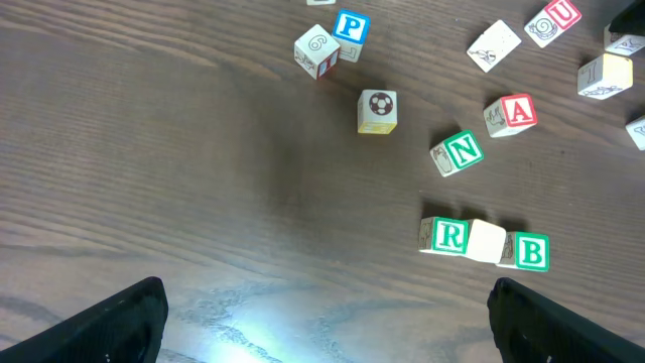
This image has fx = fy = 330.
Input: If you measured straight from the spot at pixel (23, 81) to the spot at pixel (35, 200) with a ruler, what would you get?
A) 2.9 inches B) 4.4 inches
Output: B
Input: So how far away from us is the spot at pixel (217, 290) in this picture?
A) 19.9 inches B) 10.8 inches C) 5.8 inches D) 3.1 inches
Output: B
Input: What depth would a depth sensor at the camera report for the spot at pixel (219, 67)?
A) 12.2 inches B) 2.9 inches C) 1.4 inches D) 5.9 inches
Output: A
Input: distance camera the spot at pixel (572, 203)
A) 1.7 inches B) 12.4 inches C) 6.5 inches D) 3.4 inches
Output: B
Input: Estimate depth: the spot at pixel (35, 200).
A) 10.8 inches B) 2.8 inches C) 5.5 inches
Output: A
